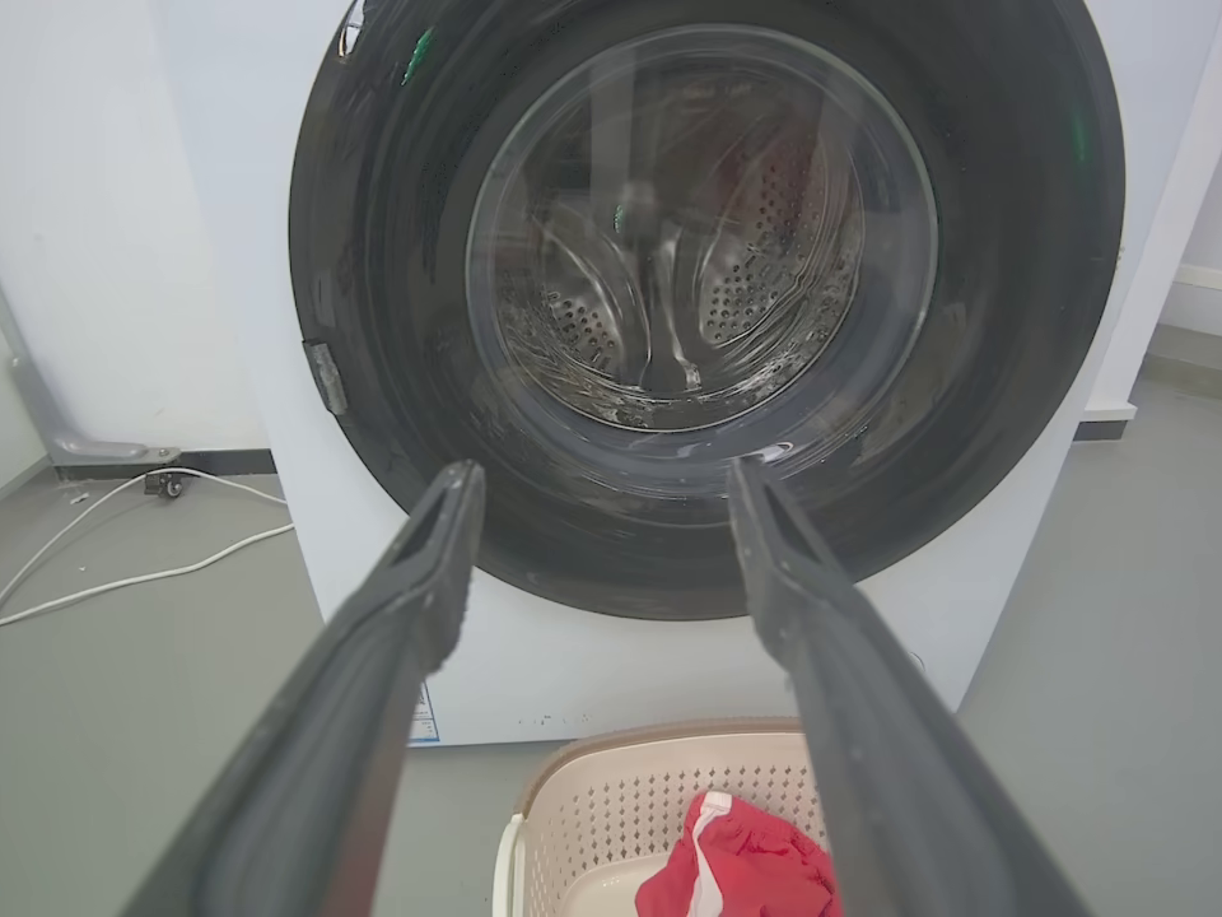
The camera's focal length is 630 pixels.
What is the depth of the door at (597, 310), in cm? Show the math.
Actual size ~ 49.1 cm
Edge pixels: (298, 310), (1102, 310)
Size in the image = 1102 - 298 = 804 px
Depth = focal length * actual size / size in the image = 630 * 49.1 / 804 = 38.5 cm
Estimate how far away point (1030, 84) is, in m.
0.324
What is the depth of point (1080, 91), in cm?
32.2
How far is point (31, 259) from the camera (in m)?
0.929
